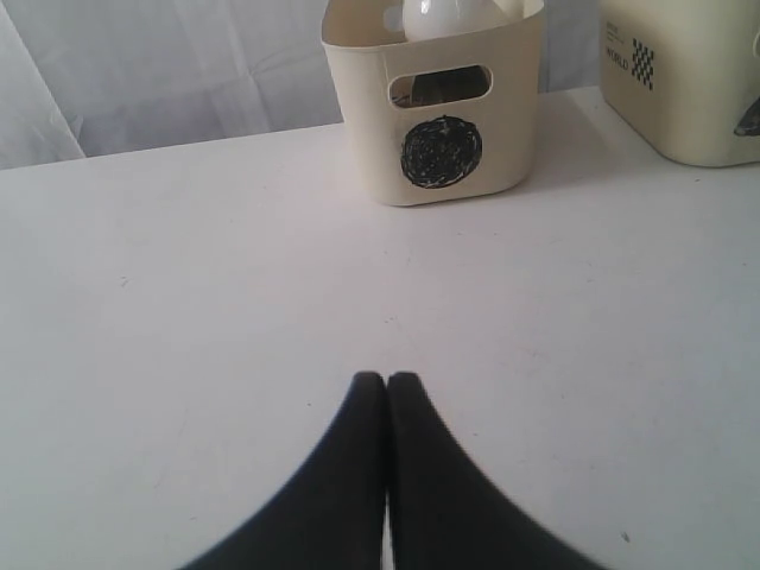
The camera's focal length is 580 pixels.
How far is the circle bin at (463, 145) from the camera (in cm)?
46.8
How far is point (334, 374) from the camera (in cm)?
36.0
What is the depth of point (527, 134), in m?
0.49
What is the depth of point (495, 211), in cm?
48.9
